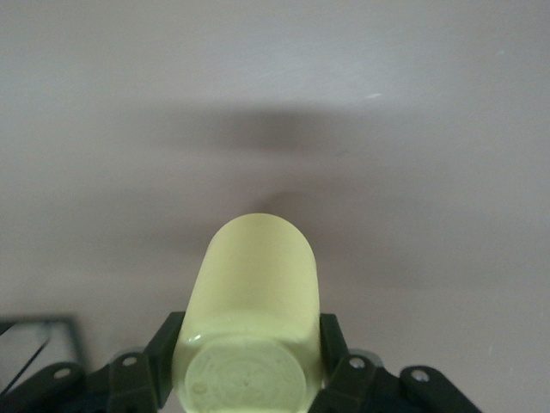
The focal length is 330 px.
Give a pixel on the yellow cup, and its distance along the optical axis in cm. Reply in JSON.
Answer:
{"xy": [255, 323], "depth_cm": 11.5}

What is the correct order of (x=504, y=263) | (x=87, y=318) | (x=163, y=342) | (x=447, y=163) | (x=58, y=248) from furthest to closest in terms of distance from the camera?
(x=87, y=318) → (x=58, y=248) → (x=504, y=263) → (x=447, y=163) → (x=163, y=342)

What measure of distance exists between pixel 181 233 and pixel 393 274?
0.194 metres

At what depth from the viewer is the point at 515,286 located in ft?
0.971

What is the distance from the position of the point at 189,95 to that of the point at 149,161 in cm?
6.5

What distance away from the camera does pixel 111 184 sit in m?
0.289

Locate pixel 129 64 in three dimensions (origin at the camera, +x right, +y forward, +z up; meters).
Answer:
(-0.116, 0.259, 0.113)

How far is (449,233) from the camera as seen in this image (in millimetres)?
285

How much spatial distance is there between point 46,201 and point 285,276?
0.264m

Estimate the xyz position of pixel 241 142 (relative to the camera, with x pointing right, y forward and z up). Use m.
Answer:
(-0.029, 0.272, 0.053)

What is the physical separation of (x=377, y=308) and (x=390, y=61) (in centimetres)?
21.3

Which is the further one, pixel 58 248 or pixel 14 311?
pixel 14 311

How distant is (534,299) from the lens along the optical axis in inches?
11.76

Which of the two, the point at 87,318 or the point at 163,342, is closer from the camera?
the point at 163,342

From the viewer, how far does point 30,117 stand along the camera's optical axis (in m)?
0.276

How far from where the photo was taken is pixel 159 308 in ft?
1.064

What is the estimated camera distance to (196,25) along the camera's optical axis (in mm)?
248

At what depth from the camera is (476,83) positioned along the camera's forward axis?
24.9 centimetres
